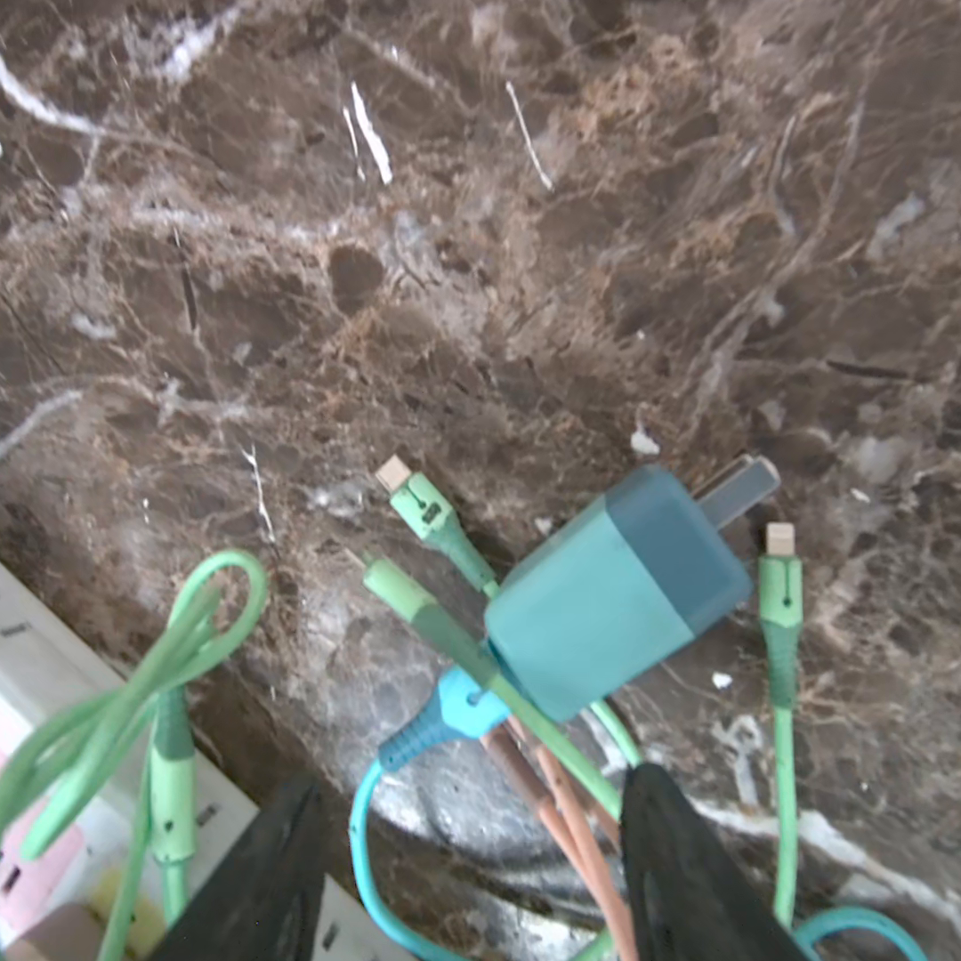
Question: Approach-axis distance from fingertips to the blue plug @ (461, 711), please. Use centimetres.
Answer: 2.8

